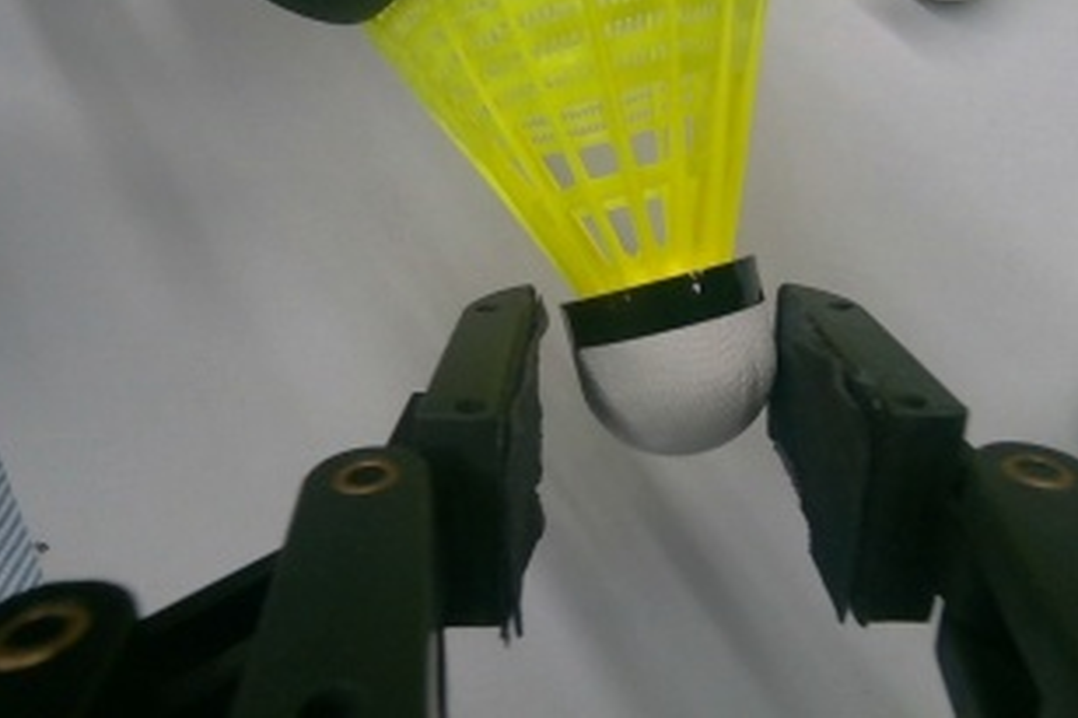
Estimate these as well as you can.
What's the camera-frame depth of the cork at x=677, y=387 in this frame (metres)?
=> Approximately 0.078 metres.
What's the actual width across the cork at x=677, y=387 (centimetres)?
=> Around 2.0 centimetres across.
